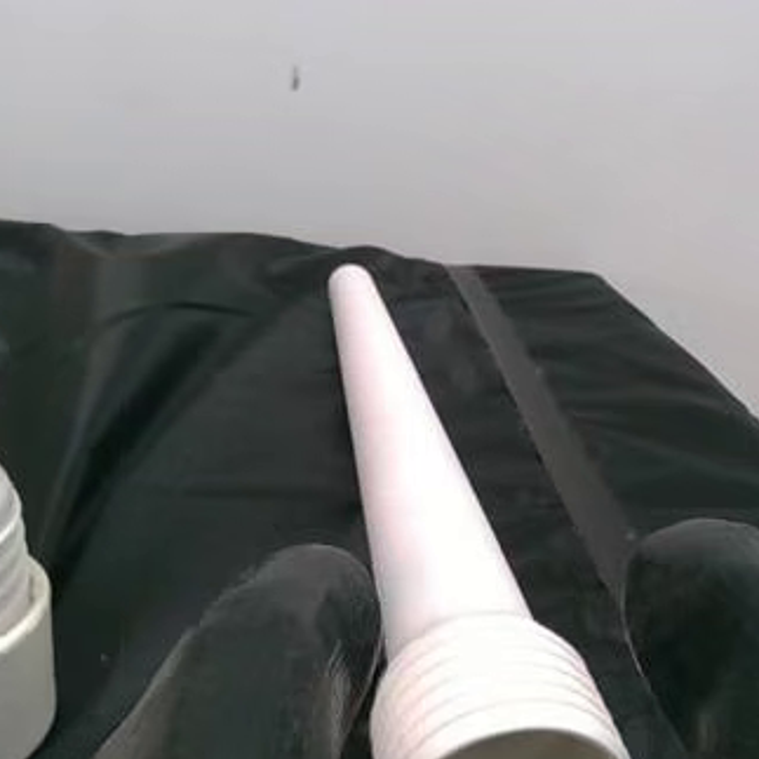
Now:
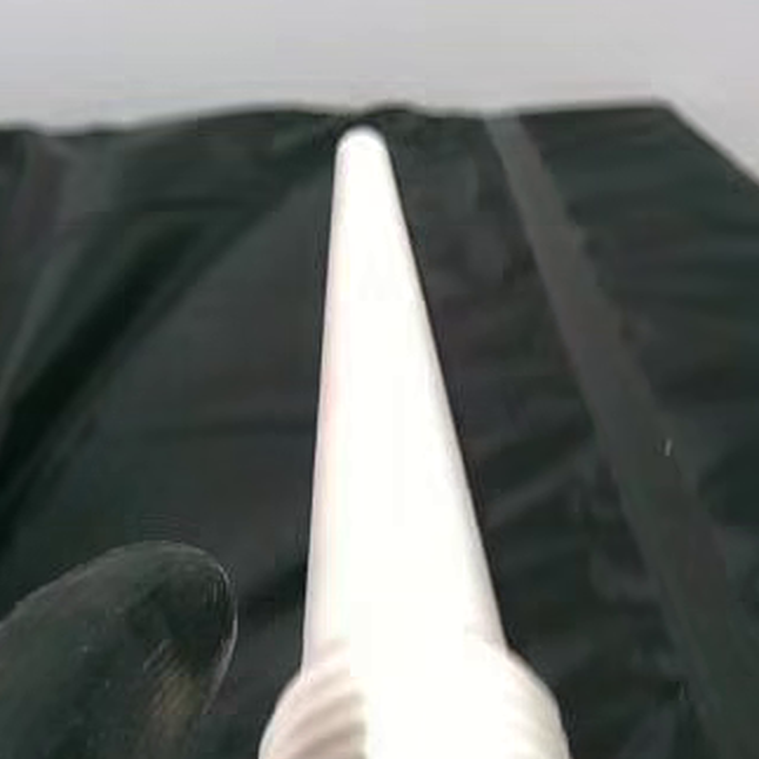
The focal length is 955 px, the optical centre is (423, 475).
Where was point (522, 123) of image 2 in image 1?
[479, 276]
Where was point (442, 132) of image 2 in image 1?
[413, 275]
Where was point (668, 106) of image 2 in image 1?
[598, 278]
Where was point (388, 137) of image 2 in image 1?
[372, 272]
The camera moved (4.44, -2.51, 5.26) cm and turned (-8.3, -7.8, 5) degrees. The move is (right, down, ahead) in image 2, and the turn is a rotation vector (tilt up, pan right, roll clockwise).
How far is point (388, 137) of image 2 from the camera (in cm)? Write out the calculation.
In image 1: (372, 272)
Lens distortion: small
With the camera's turn undone = (372, 272) rotated by (8.3, 7.8, -5) degrees = (478, 121)
Shift in x = 478 - 388 = 90 px
Pixels from centre = 478 - 423 = 55 px
Depth = (focal length * move right - pixels from centre * move ahead) / shift = (955 * 4.44 - 55 * 5.26) / 90 = (4240.2 - 289.3) / 90 = 3950.9 / 90 = 43.9 cm
